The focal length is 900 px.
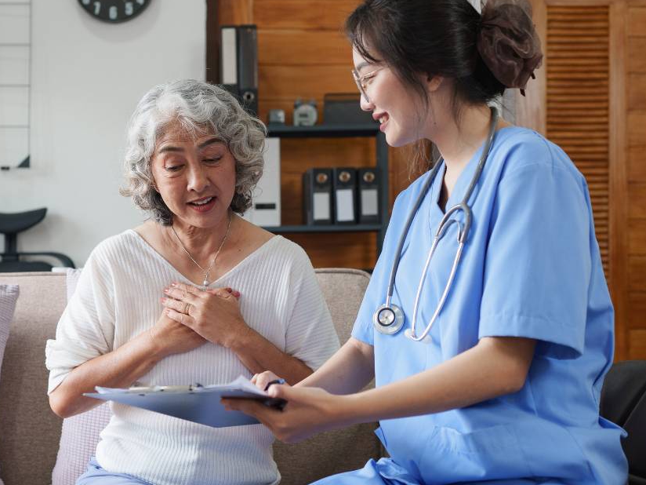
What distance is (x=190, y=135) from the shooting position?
160 cm

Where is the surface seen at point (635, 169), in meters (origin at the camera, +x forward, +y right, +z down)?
(3.64, 1.28, -0.30)

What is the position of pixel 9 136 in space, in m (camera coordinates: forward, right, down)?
(3.57, -1.24, -0.42)

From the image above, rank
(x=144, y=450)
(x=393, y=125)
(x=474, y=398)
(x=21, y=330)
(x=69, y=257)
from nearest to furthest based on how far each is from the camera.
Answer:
(x=474, y=398) < (x=393, y=125) < (x=144, y=450) < (x=21, y=330) < (x=69, y=257)

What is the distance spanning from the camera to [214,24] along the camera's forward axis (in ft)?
11.7

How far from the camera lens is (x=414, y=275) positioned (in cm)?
126

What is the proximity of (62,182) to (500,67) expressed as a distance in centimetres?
268

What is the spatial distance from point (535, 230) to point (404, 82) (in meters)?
0.28

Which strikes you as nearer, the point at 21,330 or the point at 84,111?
the point at 21,330

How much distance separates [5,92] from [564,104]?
2.24m

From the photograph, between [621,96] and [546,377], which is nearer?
[546,377]

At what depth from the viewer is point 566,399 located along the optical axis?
3.62 feet

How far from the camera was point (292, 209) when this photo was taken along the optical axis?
3.65 meters

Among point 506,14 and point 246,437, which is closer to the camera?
point 506,14

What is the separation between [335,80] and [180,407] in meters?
2.67

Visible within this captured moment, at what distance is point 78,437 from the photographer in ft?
5.78

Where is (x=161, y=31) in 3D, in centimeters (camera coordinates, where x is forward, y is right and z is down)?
(357, -64, -84)

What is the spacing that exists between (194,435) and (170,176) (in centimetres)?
45

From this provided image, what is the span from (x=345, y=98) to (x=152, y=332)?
2.11m

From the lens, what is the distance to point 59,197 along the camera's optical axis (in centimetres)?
357

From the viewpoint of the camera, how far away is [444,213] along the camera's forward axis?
49.4 inches

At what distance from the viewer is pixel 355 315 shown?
6.21 ft

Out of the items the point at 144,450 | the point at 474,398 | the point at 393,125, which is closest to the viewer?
the point at 474,398
